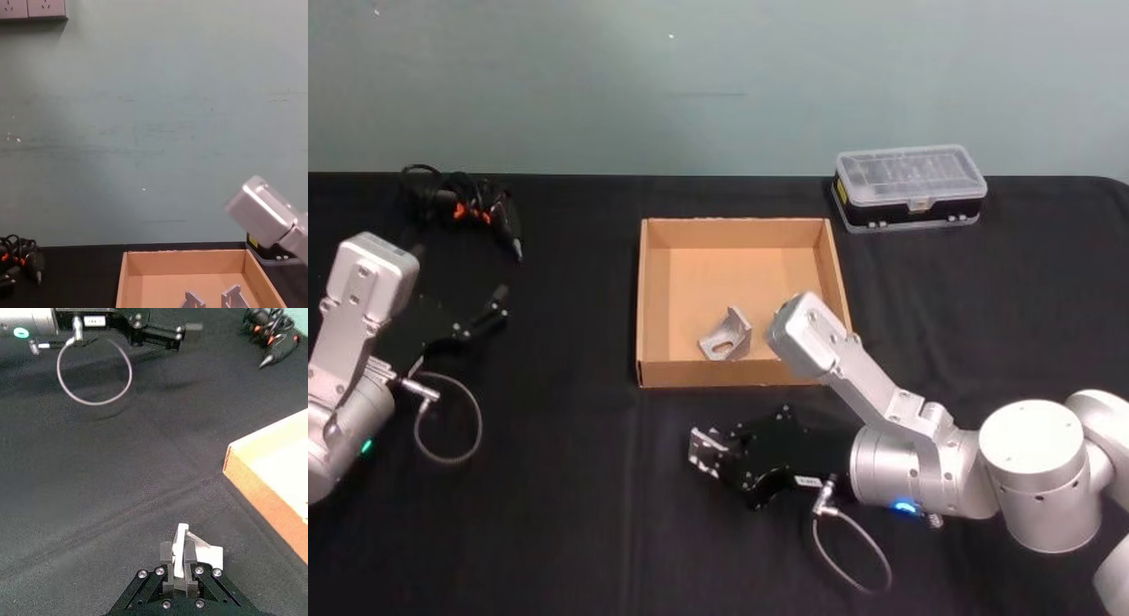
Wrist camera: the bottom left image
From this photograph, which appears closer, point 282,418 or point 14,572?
point 14,572

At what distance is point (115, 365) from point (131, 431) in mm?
154

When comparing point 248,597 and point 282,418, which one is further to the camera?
point 282,418

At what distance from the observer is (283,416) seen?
31.3cm

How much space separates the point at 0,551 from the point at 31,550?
0.026m

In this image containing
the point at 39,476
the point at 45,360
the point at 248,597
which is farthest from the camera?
the point at 45,360

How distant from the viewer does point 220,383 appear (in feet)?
1.188

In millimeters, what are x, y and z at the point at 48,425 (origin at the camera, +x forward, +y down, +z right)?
(309, -44, -128)

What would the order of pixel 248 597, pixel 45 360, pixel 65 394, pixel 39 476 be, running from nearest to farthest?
pixel 248 597, pixel 39 476, pixel 65 394, pixel 45 360

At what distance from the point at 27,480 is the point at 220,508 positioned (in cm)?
19.2

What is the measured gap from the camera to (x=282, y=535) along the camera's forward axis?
0.682ft

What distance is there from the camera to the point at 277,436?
254mm

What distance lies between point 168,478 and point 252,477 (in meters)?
0.080

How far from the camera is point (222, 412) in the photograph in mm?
319

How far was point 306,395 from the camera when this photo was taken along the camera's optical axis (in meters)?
0.340

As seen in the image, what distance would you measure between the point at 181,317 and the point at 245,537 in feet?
1.583

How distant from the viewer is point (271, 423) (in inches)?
12.04

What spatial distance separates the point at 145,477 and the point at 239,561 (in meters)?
0.115

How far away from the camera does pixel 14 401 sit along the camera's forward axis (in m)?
0.342

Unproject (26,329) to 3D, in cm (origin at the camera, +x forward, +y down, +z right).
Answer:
(24.7, -13.0, -12.5)

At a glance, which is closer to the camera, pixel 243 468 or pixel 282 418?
pixel 243 468

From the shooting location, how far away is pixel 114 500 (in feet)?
0.785

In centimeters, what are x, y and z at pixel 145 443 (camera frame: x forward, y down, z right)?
(28.8, -2.1, -0.9)
